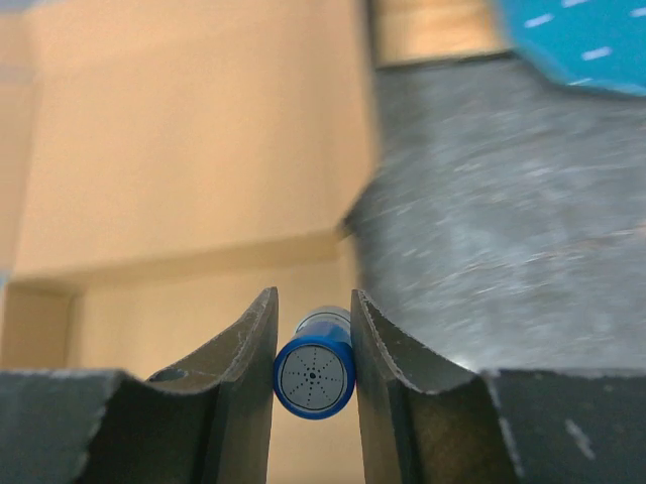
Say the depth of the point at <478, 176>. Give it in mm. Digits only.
300
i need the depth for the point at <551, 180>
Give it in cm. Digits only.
28.9
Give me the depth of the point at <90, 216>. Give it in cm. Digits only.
29.3
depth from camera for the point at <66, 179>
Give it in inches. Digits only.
12.0
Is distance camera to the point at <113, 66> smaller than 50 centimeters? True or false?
true
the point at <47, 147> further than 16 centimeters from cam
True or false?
true
